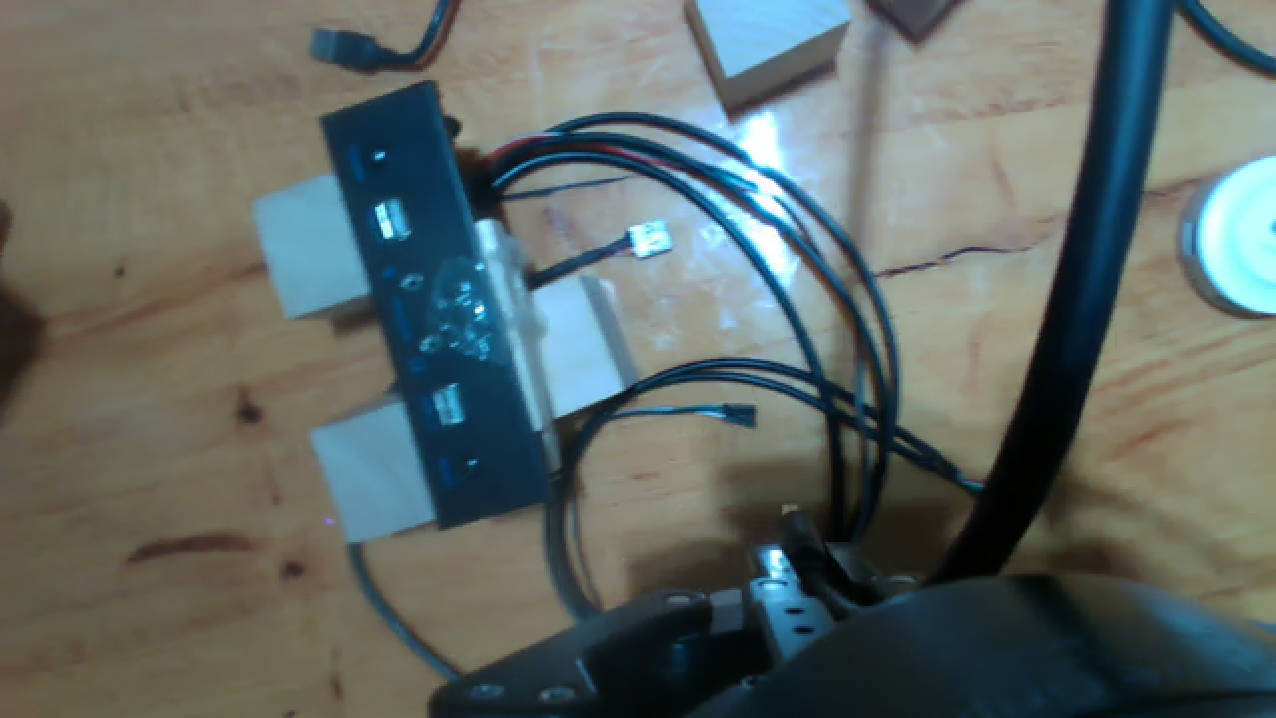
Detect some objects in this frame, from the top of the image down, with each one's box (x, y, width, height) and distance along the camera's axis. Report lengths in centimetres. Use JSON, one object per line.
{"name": "black cable connector", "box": [311, 0, 144, 72], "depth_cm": 38.4}
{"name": "black USB front panel", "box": [321, 82, 227, 447], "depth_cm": 31.0}
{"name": "white round object", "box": [1180, 158, 96, 159], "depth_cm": 34.0}
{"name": "wooden block", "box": [253, 174, 118, 145], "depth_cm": 34.4}
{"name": "wooden block", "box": [311, 275, 325, 267], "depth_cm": 34.3}
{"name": "black cable connector", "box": [722, 403, 36, 26], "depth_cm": 38.0}

